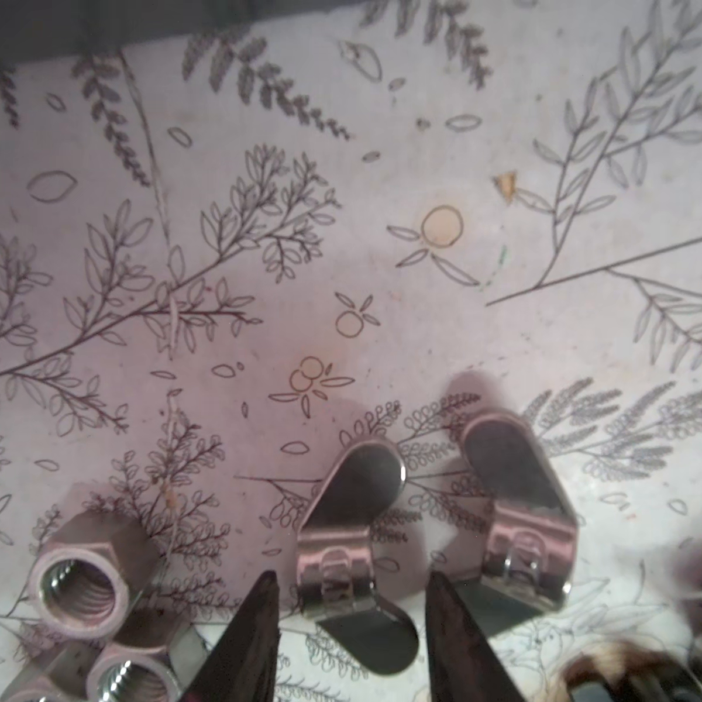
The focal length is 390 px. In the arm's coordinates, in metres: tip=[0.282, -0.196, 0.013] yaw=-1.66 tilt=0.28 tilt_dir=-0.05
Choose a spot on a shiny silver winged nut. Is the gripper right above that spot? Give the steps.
Shiny silver winged nut: pixel (342, 548)
Going straight down, the gripper lands at: (351, 596)
Offset right in the picture ≈ -0.001 m
Offset up in the picture ≈ 0.014 m
Picture right, in the arm's axes = (cos(yaw), sin(yaw)) = (cos(-1.66), sin(-1.66)) = (-0.089, -0.996)
Picture up, in the arm's axes = (-sin(yaw), cos(yaw)) = (0.996, -0.089)
Move = offset right * picture right + offset up * picture up = -0.001 * (-0.089, -0.996) + 0.014 * (0.996, -0.089) = (0.014, 0.000) m
Goal = tip + move = (0.282, -0.196) + (0.014, 0.000) = (0.296, -0.196) m
Distance to move = sqrt(0.014^2 + 0.000^2) = 0.014 m
Lined up (within 0.02 m)? 0.014 < 0.02, so yes
